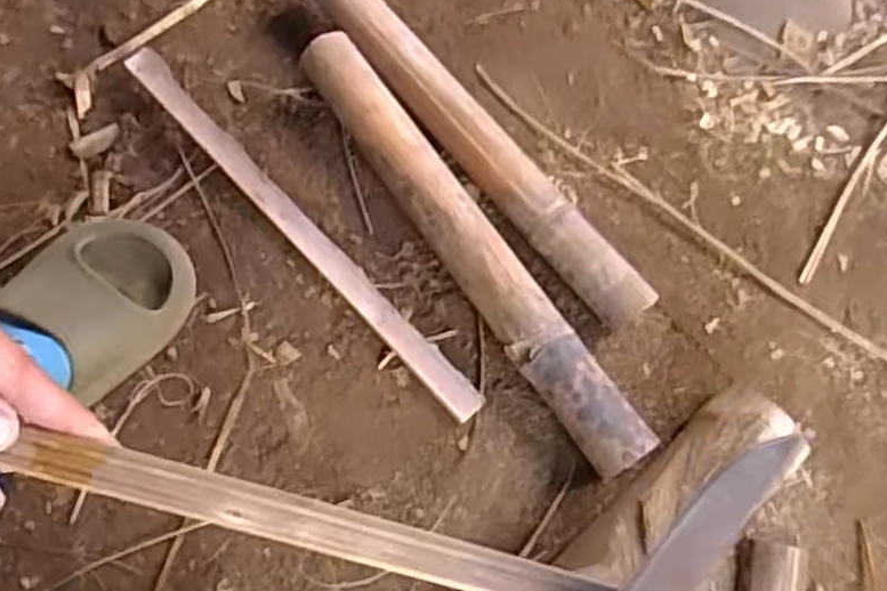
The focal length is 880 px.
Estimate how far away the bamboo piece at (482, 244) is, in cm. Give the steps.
Endpoints: (311, 41), (634, 466)
Actual size ≈ 39.1 cm
Size in pixels = √((634 − 311)² + (466 − 41)²) = 534 px
Depth = focal length × actual size ÷ size in pixels = 880 × 39.1 ÷ 534 = 64.4 cm
